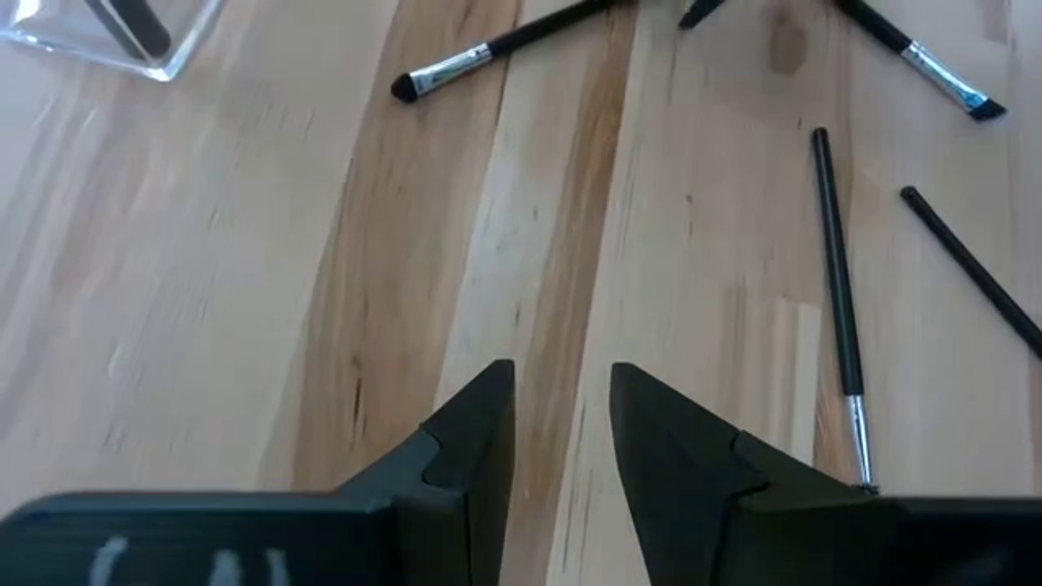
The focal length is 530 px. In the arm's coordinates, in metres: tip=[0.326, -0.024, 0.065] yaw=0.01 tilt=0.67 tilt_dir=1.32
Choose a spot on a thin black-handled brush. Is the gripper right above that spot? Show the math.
Thin black-handled brush: at (1015, 316)
Going straight down, the gripper lands at: (520, 412)
Gap right in the picture ≈ 0.198 m
Gap up in the picture ≈ 0.038 m
Picture right, in the arm's axes = (cos(yaw), sin(yaw)) = (cos(0.01), sin(0.01)) = (1.000, 0.010)
Picture up, in the arm's axes = (-sin(yaw), cos(yaw)) = (-0.010, 1.000)
Move = gap right * picture right + gap up * picture up = 0.198 * (1.000, 0.010) + 0.038 * (-0.010, 1.000) = (0.198, 0.040) m
New position = tip + move = (0.326, -0.024) + (0.198, 0.040) = (0.524, 0.016) m
Distance to move = sqrt(0.198^2 + 0.040^2) = 0.202 m
Lined up (within 0.02 m)? 0.202 >= 0.02, so no
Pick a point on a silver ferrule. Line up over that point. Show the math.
Silver ferrule: at (971, 98)
Going straight down, the gripper lands at: (520, 412)
Gap right in the picture ≈ 0.193 m
Gap up in the picture ≈ 0.133 m
Picture right, in the arm's axes = (cos(yaw), sin(yaw)) = (cos(0.01), sin(0.01)) = (1.000, 0.010)
Picture up, in the arm's axes = (-sin(yaw), cos(yaw)) = (-0.010, 1.000)
Move = gap right * picture right + gap up * picture up = 0.193 * (1.000, 0.010) + 0.133 * (-0.010, 1.000) = (0.192, 0.135) m
New position = tip + move = (0.326, -0.024) + (0.192, 0.135) = (0.518, 0.111) m
Distance to move = sqrt(0.192^2 + 0.135^2) = 0.235 m
Lined up to begin with (within 0.02 m)? 0.235 >= 0.02, so no
